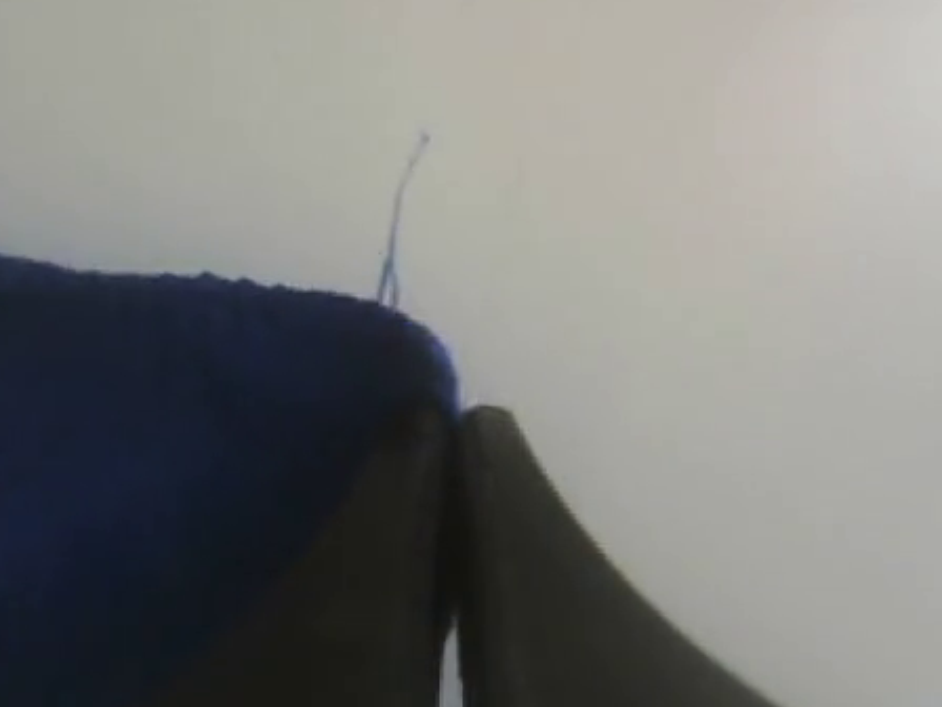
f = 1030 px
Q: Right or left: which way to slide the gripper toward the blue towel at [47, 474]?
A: left
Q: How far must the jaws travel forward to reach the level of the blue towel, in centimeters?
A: about 1.7 cm
